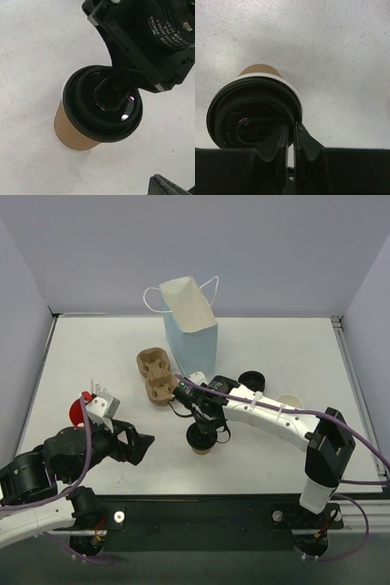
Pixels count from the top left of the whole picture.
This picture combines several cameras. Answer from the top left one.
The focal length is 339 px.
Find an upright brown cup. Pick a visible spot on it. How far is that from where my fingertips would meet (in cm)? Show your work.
Where the fingertips would meet: pixel (56, 179), depth ≈ 14.9 cm
Upright brown cup: pixel (71, 131), depth ≈ 37.3 cm
Ahead = object depth - fingertip depth = 37.3 - 14.9 = 22.4 cm
Right of the fingertips ≈ 0.9 cm
Down from the fingertips ≈ -2.7 cm
Distance = √(ahead² + right² + down²) = √(22.4² + 0.9² + (-2.7)²) = 22.6 cm
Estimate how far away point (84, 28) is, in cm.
51.3
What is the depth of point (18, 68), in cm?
45.8
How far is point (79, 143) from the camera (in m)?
0.394
